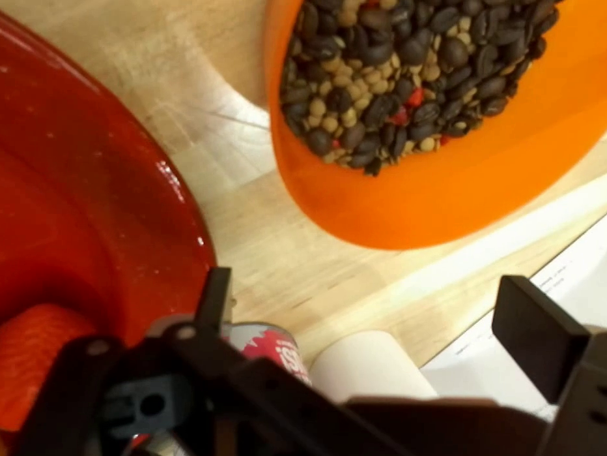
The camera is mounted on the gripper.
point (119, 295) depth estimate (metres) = 0.180
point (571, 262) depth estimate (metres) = 0.271
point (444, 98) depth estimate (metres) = 0.183
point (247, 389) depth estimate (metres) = 0.086
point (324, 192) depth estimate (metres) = 0.165
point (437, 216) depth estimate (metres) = 0.179
